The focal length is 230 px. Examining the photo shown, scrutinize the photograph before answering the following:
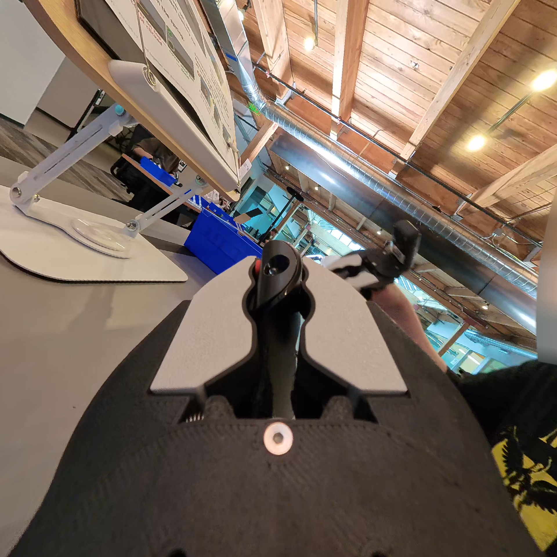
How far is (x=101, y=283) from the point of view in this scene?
232mm

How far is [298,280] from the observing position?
0.349 ft

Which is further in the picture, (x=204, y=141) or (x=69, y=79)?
(x=69, y=79)

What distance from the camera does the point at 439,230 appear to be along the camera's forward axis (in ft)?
11.861

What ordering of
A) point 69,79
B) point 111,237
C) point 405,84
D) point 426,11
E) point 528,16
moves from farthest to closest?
point 69,79 > point 405,84 > point 426,11 > point 528,16 > point 111,237

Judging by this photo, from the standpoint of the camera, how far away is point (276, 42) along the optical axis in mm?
3393

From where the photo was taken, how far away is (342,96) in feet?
10.793

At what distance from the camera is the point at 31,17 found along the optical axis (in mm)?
2714

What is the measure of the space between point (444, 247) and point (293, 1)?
4.162 metres

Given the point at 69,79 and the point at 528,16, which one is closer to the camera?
the point at 528,16

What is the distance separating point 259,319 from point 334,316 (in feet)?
0.108

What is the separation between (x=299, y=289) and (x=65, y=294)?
20.1 centimetres

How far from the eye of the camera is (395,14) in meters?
2.336

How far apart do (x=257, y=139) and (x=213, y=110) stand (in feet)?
15.986

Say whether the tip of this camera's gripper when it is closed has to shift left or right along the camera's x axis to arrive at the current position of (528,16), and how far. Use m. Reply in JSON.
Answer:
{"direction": "right", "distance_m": 1.905}

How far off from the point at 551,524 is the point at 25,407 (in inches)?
17.31

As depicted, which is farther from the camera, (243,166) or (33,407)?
(243,166)

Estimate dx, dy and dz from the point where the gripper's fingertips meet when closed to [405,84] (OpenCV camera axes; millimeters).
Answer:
(1574, -2392, 2756)

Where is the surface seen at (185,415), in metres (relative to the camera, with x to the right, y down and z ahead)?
(-0.023, 0.034, 0.058)

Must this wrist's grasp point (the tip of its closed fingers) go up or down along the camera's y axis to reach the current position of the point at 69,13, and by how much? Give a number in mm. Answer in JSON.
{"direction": "up", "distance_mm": 154}

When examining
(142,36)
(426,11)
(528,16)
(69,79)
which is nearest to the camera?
(142,36)

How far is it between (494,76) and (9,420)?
3.624m

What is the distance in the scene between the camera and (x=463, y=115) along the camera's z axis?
8.931 feet

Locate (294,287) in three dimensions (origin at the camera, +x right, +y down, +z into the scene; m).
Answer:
(0.007, 0.004, 0.104)

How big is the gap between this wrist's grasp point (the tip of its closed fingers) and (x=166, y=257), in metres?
0.323

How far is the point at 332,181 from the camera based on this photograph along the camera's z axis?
14.671 ft

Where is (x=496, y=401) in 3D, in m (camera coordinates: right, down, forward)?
(0.350, 0.197, 0.376)
